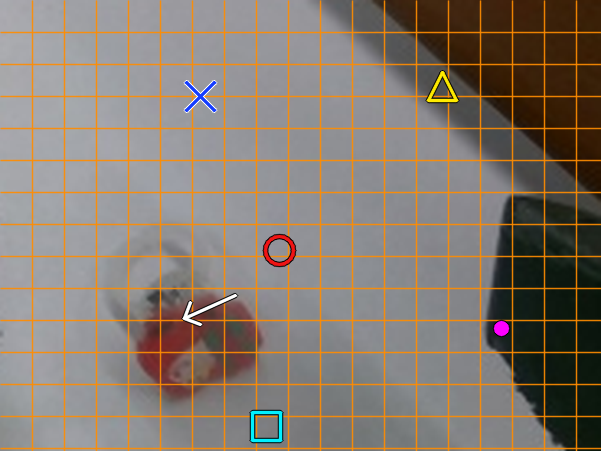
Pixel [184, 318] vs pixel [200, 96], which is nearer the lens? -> pixel [184, 318]
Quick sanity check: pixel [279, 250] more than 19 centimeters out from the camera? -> no
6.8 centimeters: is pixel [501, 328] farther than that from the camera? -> yes
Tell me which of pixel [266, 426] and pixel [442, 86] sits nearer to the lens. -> pixel [266, 426]
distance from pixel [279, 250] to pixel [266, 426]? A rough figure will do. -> 4 centimeters
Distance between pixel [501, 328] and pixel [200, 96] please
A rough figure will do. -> 9 centimeters
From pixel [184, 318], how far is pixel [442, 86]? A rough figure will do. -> 9 centimeters
